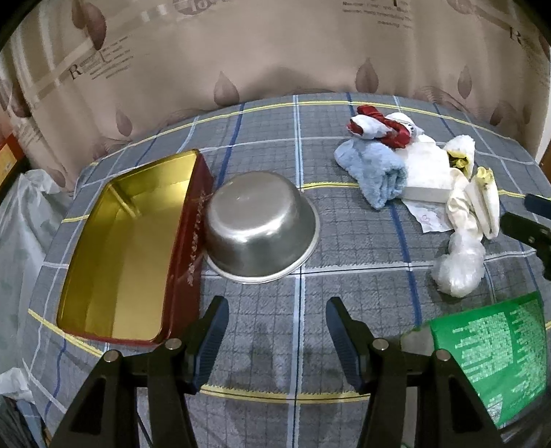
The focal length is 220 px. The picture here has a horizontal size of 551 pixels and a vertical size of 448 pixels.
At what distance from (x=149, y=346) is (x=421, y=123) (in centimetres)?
50.5

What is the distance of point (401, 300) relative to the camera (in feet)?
0.525

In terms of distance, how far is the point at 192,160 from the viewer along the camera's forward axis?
27.6 cm

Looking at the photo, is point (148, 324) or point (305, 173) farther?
point (305, 173)

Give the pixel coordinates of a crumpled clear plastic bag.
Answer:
[460,268]

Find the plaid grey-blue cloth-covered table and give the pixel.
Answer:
(280, 317)

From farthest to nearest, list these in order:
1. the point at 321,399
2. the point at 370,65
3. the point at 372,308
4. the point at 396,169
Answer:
the point at 370,65 → the point at 396,169 → the point at 372,308 → the point at 321,399

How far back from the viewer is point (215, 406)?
128mm

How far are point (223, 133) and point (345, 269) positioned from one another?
310mm

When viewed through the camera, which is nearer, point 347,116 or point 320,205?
point 320,205

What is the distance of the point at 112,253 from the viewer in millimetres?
243

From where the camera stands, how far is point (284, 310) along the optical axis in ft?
0.572

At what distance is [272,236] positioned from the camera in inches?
7.22

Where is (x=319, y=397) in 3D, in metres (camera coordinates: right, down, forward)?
(0.033, 0.127, 0.126)

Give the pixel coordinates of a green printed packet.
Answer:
(498, 353)

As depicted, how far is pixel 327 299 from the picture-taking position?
17.4cm

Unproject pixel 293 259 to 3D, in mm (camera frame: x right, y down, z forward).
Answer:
(16, 32, 199)

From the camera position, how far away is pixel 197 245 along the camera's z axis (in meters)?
0.211

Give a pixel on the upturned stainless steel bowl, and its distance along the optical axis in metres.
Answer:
(260,227), 0.182 metres

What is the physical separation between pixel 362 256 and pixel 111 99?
0.603 metres

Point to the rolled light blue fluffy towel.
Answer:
(375,171)

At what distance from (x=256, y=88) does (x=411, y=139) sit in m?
0.304
